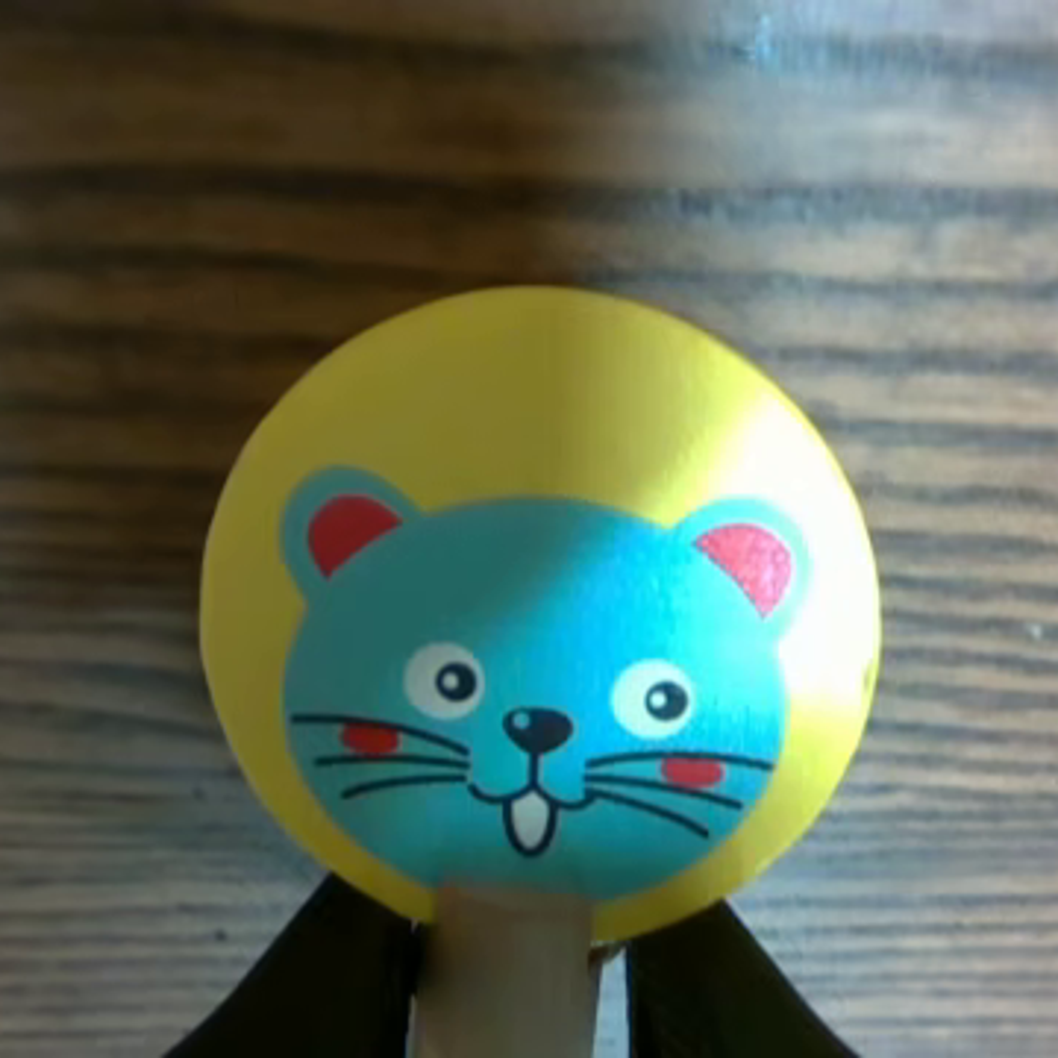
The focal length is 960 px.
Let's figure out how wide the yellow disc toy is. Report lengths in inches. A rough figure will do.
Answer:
2 inches
